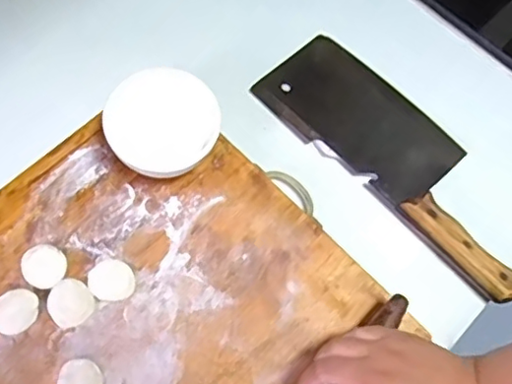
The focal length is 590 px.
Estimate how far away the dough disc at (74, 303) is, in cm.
48.3
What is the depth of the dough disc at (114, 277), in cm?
49.5
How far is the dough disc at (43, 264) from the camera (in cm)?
49.5
